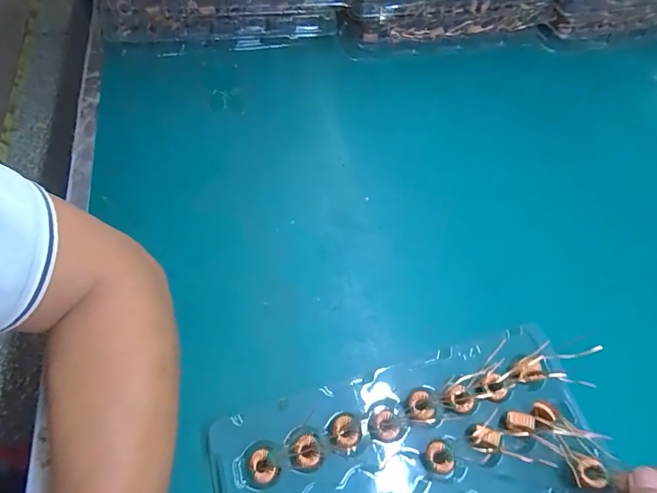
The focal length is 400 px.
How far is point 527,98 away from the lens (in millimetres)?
599

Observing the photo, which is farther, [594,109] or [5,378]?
[5,378]

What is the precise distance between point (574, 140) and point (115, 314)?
680mm

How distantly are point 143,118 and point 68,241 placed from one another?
29.0cm

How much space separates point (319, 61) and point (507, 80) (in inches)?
11.06

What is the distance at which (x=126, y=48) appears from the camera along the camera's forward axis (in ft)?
1.605

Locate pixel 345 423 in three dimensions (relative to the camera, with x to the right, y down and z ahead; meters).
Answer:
(0.013, 0.133, 0.297)

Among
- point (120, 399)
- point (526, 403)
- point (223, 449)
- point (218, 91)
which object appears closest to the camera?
point (120, 399)

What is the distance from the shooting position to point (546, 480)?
0.300 m

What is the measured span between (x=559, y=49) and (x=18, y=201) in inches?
27.26

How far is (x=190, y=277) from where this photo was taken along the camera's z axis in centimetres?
36.9

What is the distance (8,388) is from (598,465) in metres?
1.158

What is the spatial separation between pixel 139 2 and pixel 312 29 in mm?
211

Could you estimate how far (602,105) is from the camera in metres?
0.613

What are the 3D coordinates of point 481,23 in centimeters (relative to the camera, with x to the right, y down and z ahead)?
(21.9, -32.0, 56.7)

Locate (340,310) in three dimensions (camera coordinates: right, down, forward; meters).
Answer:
(0.011, 0.058, 0.362)

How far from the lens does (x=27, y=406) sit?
2.993 feet

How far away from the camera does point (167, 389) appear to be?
0.853ft

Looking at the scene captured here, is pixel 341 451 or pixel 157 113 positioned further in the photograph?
pixel 157 113

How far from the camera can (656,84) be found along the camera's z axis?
0.603 meters

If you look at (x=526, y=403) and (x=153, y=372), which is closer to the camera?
(x=153, y=372)

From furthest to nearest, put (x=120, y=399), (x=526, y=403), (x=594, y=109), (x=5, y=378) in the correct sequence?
(x=5, y=378) → (x=594, y=109) → (x=526, y=403) → (x=120, y=399)

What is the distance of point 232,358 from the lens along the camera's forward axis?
329mm
